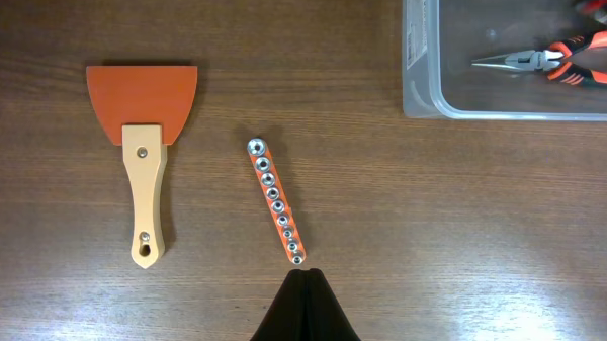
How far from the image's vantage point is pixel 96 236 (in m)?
0.312

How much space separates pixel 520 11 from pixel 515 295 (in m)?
0.277

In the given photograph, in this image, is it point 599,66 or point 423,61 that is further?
point 599,66

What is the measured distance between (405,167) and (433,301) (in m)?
0.134

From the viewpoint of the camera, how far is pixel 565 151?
1.032 feet

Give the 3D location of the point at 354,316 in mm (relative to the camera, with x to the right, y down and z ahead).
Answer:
(50, 142, 318)

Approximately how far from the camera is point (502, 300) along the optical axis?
1.047 feet

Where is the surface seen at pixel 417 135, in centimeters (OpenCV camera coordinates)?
(10.9, -3.4, 31.2)

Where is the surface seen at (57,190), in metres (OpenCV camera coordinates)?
(-0.232, 0.019, 0.310)

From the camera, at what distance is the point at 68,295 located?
12.34 inches

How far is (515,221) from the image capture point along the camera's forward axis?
1.038 feet

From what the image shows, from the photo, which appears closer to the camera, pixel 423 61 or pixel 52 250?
pixel 423 61

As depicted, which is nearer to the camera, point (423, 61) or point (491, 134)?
point (423, 61)

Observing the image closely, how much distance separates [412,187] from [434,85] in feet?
0.407

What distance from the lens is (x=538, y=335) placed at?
1.052 ft

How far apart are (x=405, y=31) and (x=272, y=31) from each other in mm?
122

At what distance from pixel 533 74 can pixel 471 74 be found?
2.41 inches

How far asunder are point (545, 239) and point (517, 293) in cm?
6.1

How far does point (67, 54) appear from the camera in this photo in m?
0.306

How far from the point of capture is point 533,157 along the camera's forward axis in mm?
314

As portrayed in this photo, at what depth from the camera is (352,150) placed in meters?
0.312
